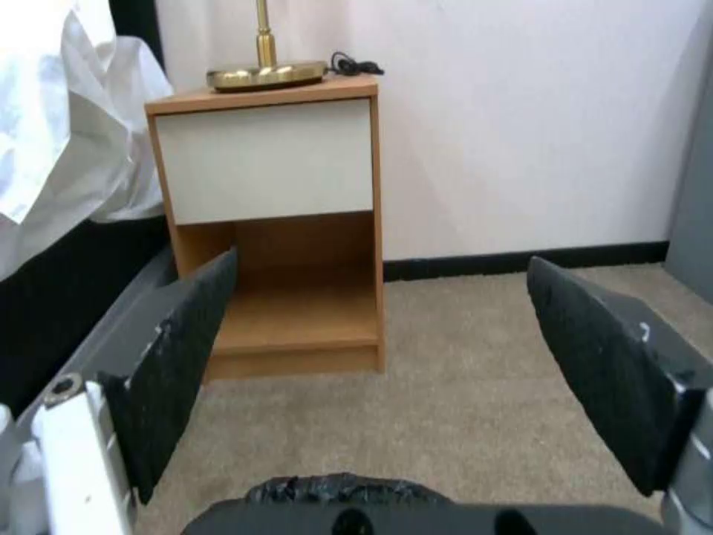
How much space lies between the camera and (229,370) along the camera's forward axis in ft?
2.602

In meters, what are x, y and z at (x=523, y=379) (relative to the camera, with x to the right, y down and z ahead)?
(0.341, 0.174, 0.740)

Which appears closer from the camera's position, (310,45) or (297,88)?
(297,88)

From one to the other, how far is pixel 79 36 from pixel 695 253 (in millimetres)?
1311

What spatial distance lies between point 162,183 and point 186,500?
0.410 meters

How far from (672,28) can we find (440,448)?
93.4 centimetres

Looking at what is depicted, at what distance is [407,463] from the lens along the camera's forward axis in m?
0.609

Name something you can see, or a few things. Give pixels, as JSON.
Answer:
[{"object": "black bag", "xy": [334, 487]}]

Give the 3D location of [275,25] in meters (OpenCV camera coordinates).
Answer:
(-0.195, -0.438, 0.881)

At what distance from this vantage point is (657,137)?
950mm

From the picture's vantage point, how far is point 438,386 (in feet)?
2.430

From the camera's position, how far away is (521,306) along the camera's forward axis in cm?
93.7

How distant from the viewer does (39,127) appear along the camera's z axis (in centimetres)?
36.4

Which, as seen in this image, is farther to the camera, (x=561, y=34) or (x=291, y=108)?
(x=561, y=34)

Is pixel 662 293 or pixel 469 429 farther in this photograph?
pixel 662 293

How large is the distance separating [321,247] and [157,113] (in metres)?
0.506

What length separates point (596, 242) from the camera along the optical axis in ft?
3.394

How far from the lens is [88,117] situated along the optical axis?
0.439m
